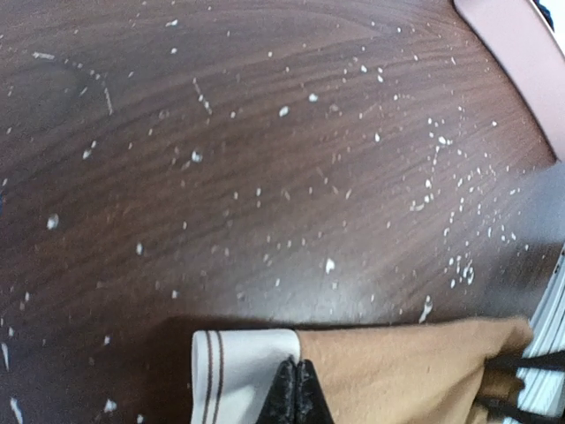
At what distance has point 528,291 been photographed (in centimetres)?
20.6

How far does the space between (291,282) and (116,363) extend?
73 mm

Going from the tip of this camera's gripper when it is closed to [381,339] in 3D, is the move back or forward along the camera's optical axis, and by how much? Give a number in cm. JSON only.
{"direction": "forward", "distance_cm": 2.6}

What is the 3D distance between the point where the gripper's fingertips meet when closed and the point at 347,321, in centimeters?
3.9

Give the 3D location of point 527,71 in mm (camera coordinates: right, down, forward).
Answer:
(282, -178, 245)

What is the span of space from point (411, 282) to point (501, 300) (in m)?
0.110

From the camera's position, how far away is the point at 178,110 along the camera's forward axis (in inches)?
4.19

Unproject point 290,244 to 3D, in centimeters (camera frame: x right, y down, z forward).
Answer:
(0.0, 0.9, 11.7)

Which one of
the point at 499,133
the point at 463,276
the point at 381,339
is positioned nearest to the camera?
the point at 381,339

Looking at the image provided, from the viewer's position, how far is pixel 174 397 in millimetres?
89

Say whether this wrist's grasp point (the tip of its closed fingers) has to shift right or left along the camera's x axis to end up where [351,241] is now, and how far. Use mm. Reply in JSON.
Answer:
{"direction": "right", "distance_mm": 26}

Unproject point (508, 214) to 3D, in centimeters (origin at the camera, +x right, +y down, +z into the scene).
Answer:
(18.1, -0.5, 20.2)

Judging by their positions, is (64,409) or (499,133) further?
(499,133)

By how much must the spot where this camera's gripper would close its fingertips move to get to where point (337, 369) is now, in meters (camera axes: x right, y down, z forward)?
(0.018, 0.007, 0.013)

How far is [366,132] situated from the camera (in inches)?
5.70

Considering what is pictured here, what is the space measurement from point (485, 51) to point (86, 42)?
37.5 cm

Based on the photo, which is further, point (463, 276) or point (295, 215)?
point (463, 276)

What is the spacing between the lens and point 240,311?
0.105m

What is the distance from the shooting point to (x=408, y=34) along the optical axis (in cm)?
18.5

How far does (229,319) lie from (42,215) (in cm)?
7.9

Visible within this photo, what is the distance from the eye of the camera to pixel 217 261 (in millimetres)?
104

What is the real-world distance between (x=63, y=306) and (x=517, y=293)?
0.295 meters

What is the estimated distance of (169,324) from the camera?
0.093 metres

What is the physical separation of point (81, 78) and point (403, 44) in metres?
0.199

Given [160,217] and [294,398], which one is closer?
[294,398]

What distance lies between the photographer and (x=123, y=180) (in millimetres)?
94

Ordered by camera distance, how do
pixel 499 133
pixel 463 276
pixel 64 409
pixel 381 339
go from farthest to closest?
1. pixel 499 133
2. pixel 463 276
3. pixel 381 339
4. pixel 64 409
